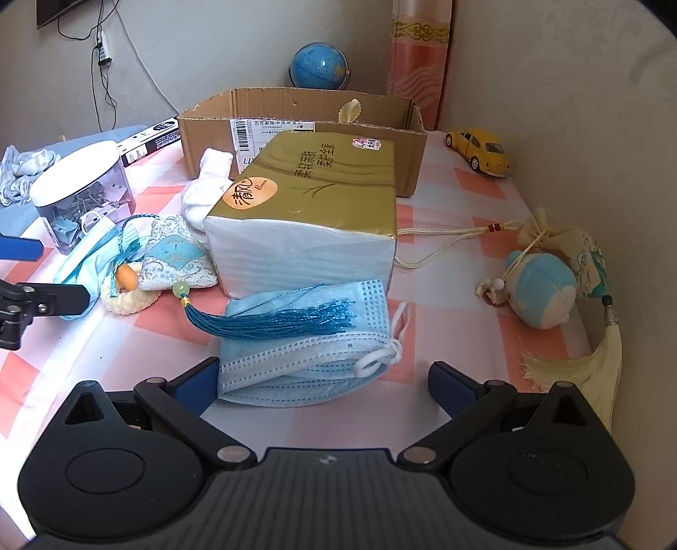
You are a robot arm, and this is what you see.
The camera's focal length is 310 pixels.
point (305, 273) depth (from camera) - 159 mm
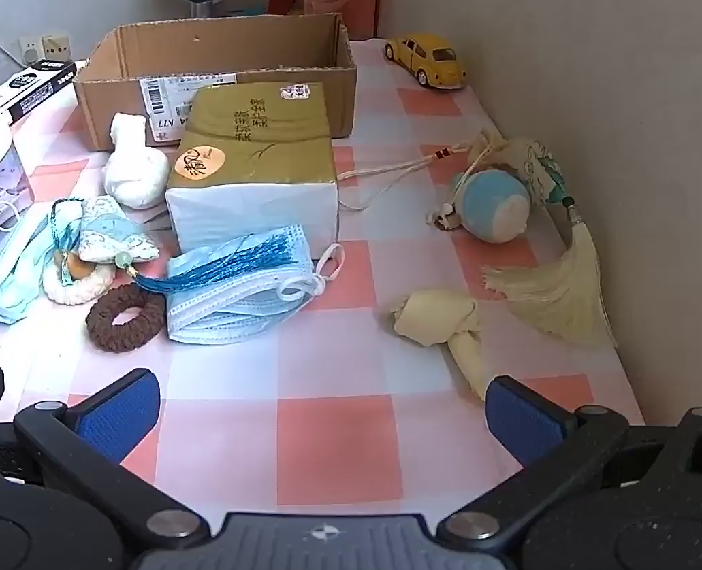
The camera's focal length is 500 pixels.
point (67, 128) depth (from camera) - 417 mm
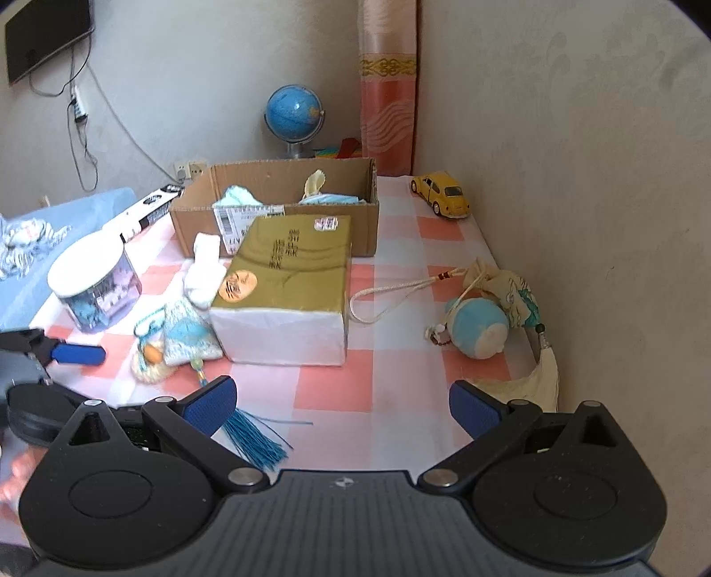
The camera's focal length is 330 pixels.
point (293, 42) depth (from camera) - 939 mm
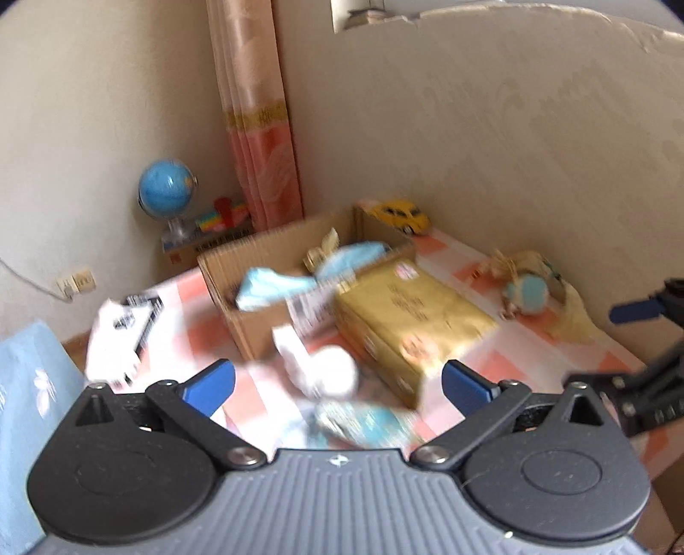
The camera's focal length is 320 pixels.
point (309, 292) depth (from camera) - 301 mm
